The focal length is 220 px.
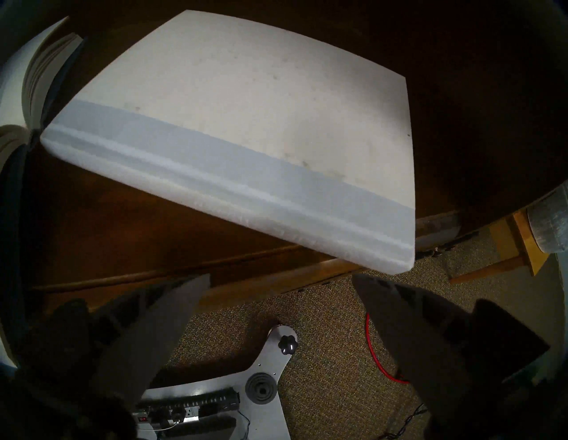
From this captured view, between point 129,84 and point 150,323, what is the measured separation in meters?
0.15

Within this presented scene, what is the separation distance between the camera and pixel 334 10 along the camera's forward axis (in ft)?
0.75

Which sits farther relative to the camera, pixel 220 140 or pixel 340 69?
pixel 340 69

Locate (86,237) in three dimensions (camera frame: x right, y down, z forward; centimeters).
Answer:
(-10.8, 1.1, 10.5)

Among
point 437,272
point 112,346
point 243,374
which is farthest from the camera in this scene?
point 437,272

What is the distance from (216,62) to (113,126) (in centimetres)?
8.5

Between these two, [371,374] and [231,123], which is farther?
[371,374]

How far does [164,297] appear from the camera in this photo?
74 millimetres

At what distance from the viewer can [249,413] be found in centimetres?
59.3

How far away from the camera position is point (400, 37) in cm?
20.0

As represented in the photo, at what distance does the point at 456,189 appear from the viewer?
16.9 centimetres

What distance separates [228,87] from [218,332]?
2.705 ft

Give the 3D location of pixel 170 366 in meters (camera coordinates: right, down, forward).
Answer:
(-0.389, 0.528, 0.685)

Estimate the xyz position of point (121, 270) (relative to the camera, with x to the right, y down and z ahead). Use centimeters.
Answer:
(-8.3, 2.7, 10.3)

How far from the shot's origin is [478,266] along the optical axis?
1069mm

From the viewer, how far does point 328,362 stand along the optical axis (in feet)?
2.55

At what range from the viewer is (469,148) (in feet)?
0.53

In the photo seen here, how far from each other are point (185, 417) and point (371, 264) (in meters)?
0.78

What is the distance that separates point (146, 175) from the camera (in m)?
0.11

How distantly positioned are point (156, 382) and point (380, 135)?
966mm

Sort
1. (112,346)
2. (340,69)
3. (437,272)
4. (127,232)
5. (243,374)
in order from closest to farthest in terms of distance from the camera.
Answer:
(112,346) → (127,232) → (340,69) → (243,374) → (437,272)

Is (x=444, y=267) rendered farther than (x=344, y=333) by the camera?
Yes

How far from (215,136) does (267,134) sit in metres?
0.03
